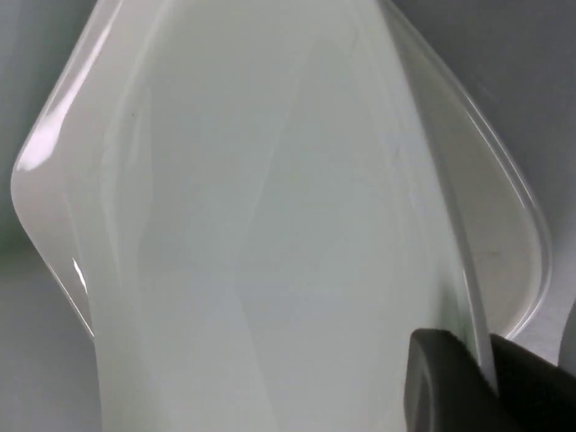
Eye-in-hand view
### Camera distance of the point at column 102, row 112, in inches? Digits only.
10.1

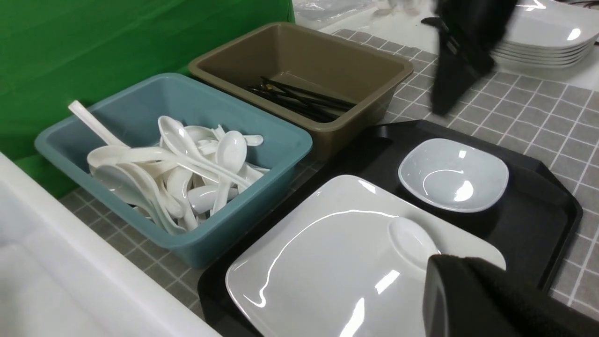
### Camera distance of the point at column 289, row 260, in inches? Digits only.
18.9

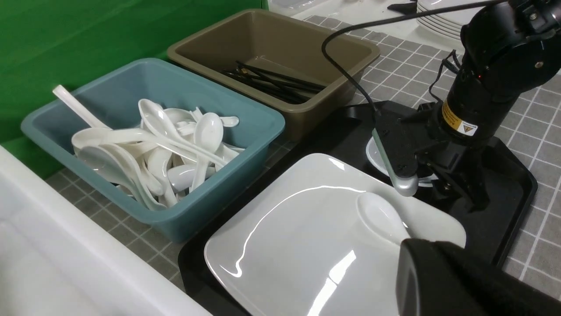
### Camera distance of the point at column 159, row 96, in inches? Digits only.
26.0

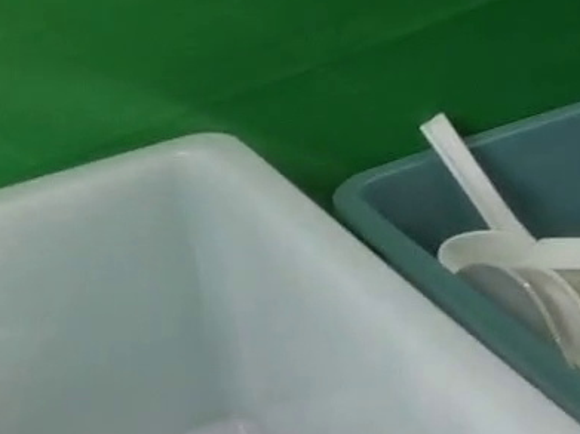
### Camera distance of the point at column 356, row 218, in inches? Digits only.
26.9

